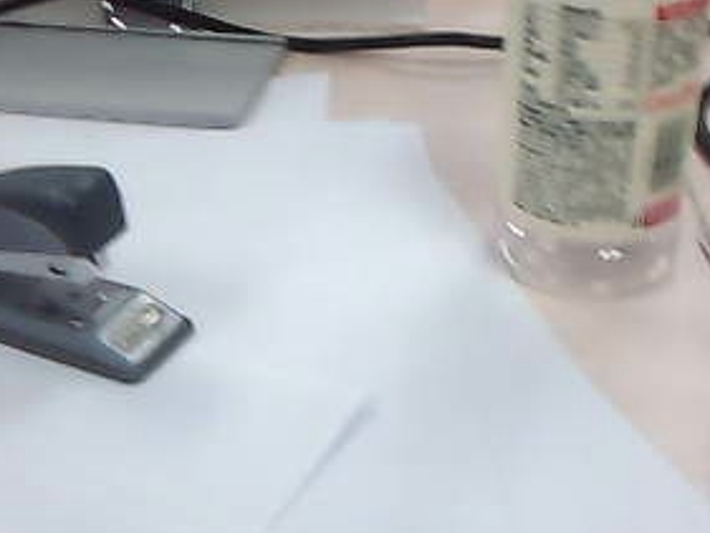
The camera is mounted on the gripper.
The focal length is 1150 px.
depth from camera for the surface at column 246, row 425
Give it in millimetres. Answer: 337 mm
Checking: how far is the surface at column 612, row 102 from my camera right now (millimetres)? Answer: 349 mm
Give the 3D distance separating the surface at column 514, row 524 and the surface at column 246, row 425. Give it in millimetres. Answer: 84 mm
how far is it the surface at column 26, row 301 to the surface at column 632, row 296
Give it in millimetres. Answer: 201 mm
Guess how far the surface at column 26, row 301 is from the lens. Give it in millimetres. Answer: 371 mm
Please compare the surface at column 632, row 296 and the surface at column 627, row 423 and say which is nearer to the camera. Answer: the surface at column 627, row 423
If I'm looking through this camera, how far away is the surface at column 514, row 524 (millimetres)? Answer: 303 mm
